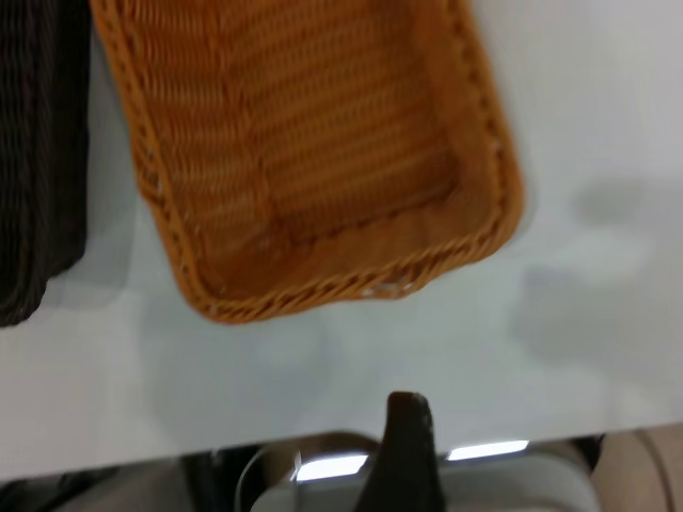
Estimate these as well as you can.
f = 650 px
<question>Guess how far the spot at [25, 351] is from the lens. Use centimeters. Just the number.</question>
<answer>53.1</answer>
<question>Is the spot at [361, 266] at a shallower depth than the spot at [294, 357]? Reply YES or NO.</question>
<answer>YES</answer>
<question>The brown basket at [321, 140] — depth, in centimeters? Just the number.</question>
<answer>43.6</answer>
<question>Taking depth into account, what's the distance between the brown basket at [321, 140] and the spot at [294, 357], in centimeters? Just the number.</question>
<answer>15.3</answer>
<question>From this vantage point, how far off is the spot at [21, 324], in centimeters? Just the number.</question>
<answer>53.0</answer>
